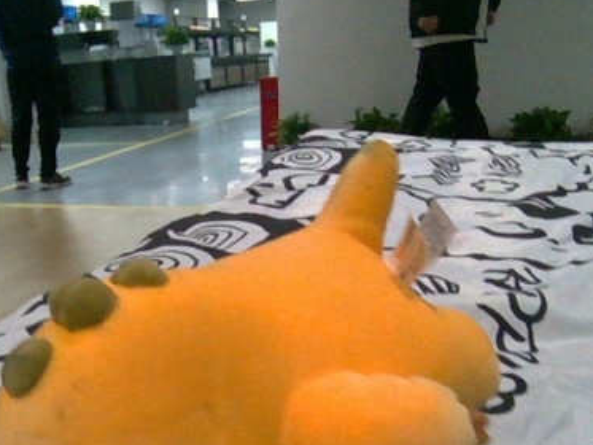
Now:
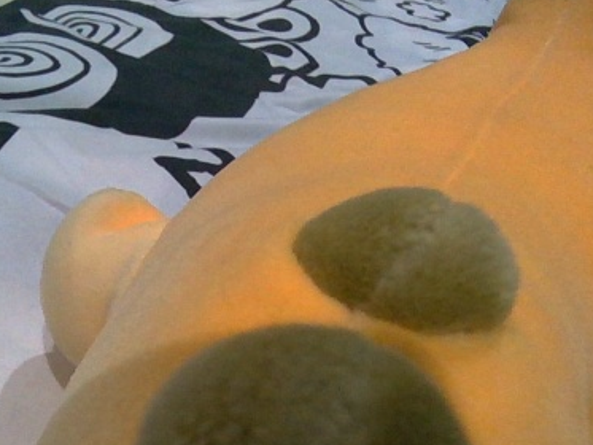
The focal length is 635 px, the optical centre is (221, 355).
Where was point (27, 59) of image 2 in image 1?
[160, 262]
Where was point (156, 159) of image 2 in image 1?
hidden
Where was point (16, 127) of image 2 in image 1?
hidden
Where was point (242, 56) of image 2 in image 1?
hidden
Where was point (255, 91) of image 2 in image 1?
hidden
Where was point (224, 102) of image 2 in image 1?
hidden
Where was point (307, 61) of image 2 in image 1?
hidden
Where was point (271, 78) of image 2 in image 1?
hidden
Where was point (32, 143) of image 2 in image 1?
hidden
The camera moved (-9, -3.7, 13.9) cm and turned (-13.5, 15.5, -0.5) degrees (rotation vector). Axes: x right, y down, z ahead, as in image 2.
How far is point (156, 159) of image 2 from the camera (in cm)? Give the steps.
In image 1: hidden, so can't triangulate
Depth by eye ≈ 30.4 cm
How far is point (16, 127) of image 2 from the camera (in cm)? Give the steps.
In image 1: hidden, so can't triangulate
Depth by eye ≈ 29.2 cm
